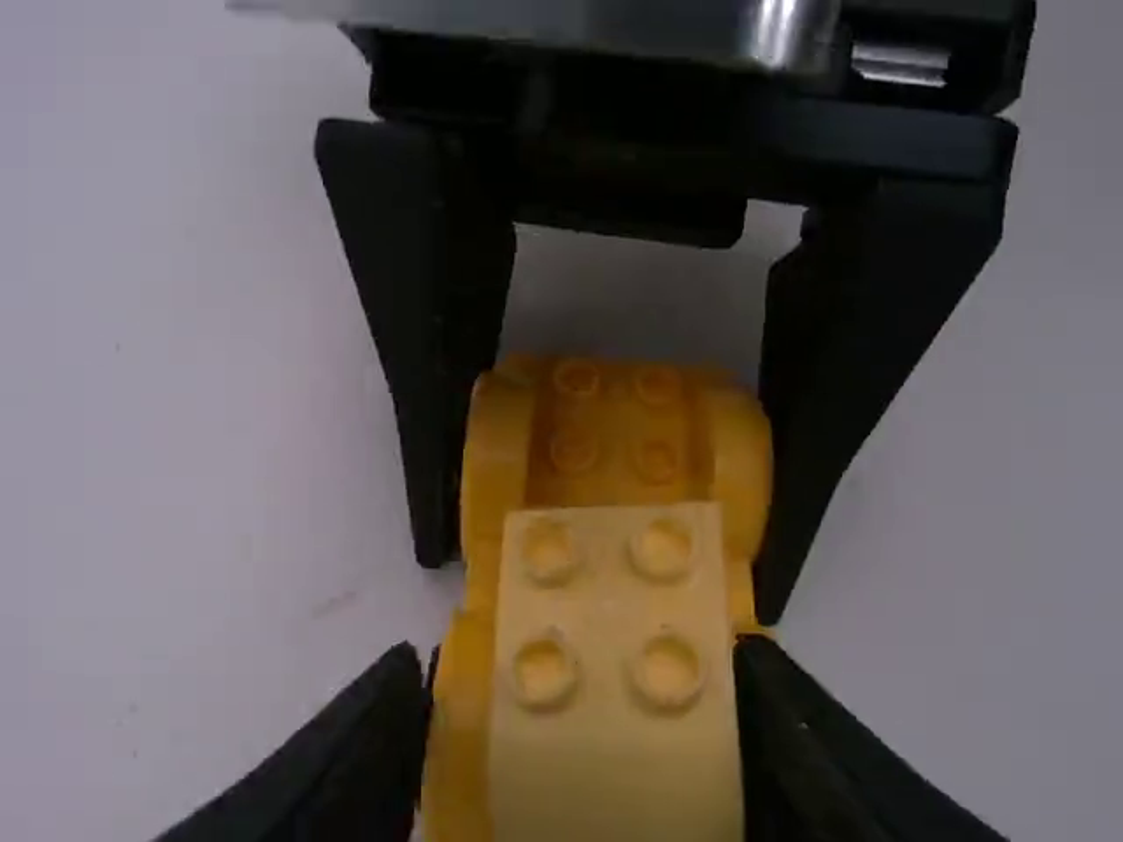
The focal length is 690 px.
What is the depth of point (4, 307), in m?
0.171
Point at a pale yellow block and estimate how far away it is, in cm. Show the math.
Location: (615, 706)
Edge pixels: (493, 672), (730, 672)
Size in pixels = 730 - 493 = 237 px
True size ≈ 2.9 cm
Depth = focal length · true size / size in pixels = 690 · 2.9 / 237 = 8.4 cm
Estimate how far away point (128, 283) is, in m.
0.177
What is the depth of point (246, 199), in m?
0.193
